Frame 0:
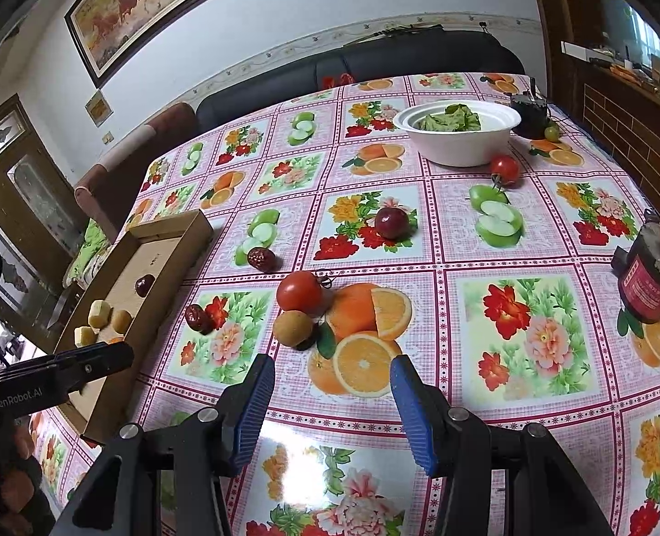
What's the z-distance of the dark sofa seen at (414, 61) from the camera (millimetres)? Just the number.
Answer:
1050
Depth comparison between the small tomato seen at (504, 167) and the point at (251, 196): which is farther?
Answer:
point at (251, 196)
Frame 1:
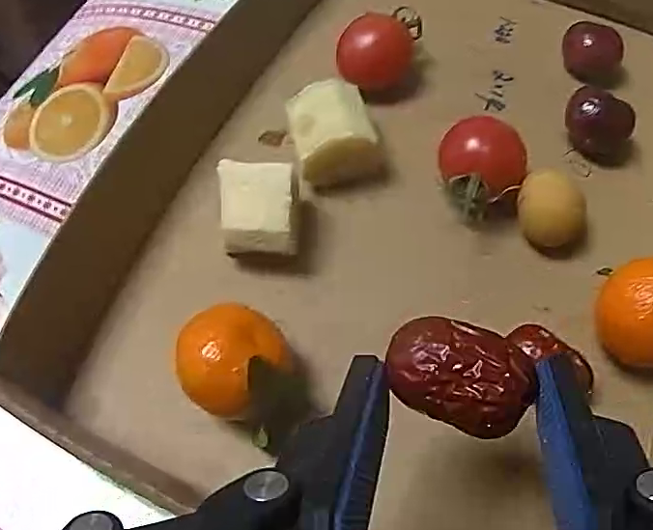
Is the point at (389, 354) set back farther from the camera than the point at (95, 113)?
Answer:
No.
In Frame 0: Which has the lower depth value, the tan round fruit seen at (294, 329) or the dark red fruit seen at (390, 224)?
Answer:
tan round fruit
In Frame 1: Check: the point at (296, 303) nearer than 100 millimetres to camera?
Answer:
No.
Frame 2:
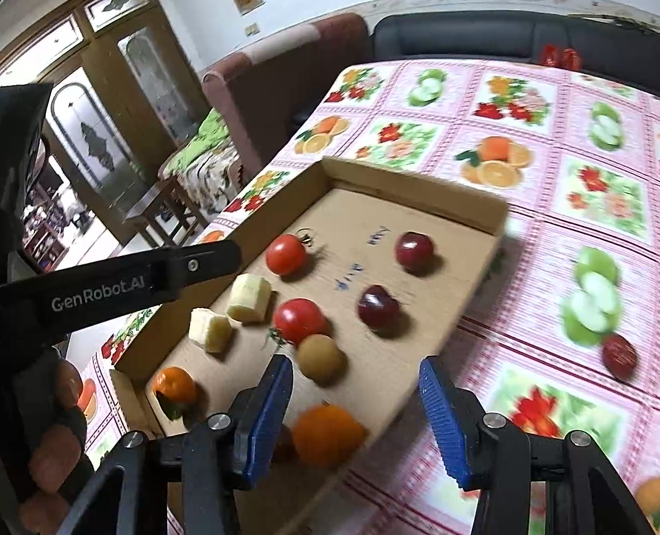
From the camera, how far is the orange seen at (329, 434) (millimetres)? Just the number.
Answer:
137
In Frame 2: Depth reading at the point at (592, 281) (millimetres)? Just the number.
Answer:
162
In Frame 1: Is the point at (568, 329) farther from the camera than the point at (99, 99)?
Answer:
No.
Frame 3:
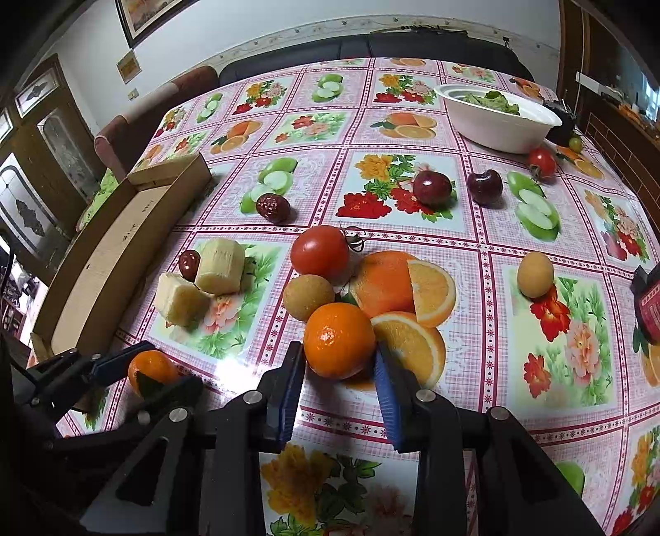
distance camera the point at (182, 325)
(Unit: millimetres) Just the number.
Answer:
150
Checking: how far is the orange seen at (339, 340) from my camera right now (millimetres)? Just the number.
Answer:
103
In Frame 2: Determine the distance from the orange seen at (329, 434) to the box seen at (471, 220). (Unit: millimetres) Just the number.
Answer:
191
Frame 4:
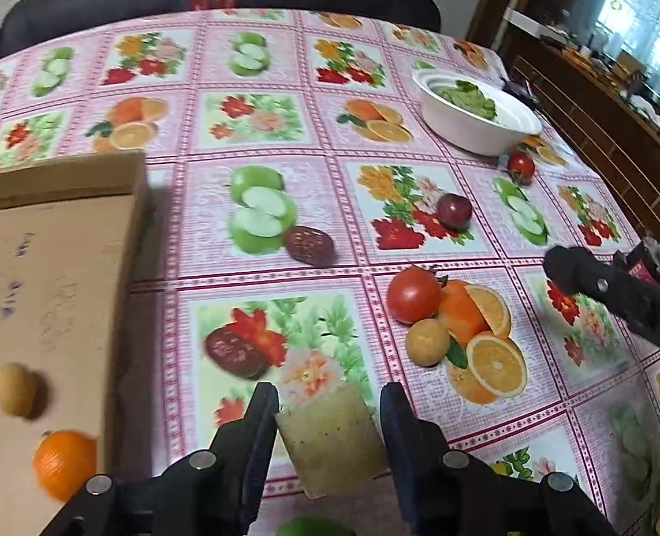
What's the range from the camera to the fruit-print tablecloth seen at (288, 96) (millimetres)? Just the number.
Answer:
345
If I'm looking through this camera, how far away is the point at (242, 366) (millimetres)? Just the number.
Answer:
167
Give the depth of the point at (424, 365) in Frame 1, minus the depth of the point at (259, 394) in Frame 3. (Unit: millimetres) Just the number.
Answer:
36
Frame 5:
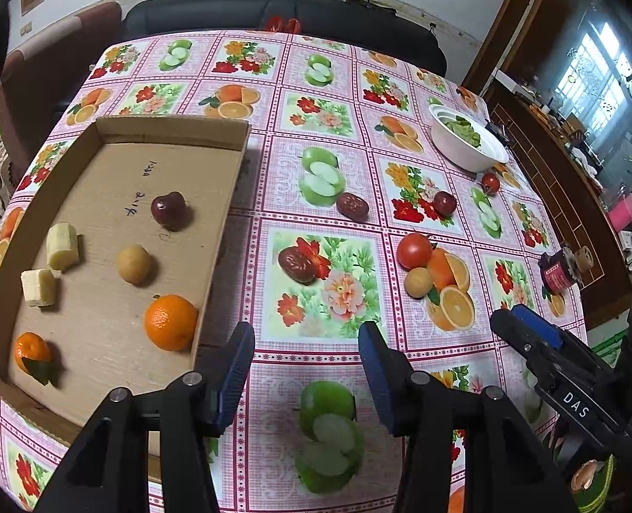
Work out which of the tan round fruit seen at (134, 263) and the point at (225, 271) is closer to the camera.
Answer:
tan round fruit seen at (134, 263)
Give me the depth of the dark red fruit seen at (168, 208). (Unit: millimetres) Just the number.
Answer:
180
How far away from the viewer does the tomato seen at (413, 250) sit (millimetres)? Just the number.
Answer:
218
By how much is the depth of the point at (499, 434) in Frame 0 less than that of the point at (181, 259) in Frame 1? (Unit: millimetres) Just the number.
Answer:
147
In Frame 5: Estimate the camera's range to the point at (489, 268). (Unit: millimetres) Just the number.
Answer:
266
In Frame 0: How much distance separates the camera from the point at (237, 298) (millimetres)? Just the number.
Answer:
254
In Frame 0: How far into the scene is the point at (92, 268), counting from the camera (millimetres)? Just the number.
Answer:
1517
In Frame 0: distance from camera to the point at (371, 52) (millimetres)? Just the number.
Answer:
1086
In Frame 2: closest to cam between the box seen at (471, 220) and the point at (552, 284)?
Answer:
point at (552, 284)
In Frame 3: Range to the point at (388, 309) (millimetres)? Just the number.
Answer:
141
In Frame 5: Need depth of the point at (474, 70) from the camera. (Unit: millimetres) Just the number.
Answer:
1075
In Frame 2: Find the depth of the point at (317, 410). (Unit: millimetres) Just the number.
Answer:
150
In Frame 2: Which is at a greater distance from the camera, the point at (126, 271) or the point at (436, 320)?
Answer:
point at (436, 320)
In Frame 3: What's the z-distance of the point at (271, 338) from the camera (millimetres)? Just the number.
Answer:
143
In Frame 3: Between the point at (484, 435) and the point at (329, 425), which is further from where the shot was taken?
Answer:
point at (329, 425)
